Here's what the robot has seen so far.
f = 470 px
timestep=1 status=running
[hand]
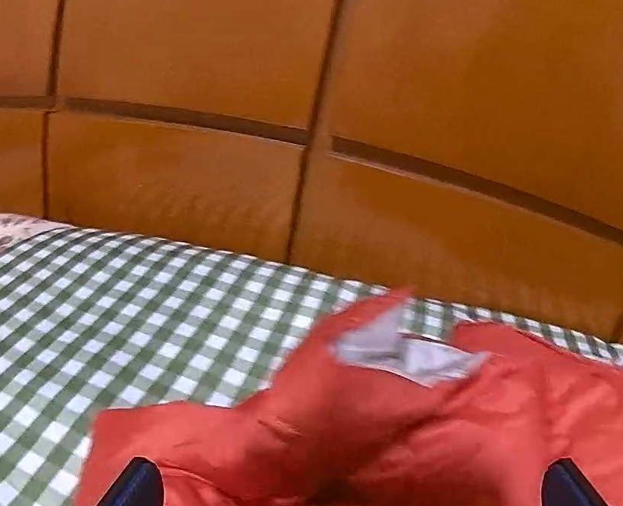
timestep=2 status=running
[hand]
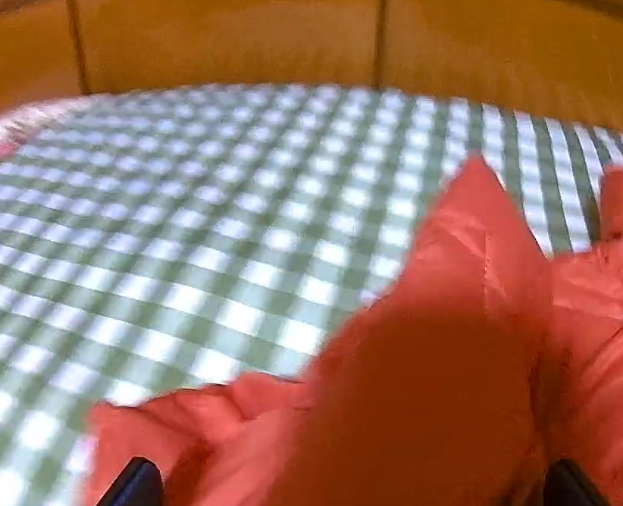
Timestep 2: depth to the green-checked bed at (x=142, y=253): 257 millimeters.
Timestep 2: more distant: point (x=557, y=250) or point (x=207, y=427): Point (x=557, y=250).
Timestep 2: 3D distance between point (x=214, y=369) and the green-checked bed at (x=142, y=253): 98 millimeters.
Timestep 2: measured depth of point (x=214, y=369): 194 millimeters.
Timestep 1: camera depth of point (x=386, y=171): 466 millimeters.
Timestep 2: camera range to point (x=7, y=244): 269 millimeters.
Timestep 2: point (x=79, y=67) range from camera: 521 millimeters.
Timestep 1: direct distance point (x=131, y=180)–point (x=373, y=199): 296 millimeters.
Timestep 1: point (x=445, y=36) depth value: 393 millimeters.
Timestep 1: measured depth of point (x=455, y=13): 381 millimeters.
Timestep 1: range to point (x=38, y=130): 539 millimeters.
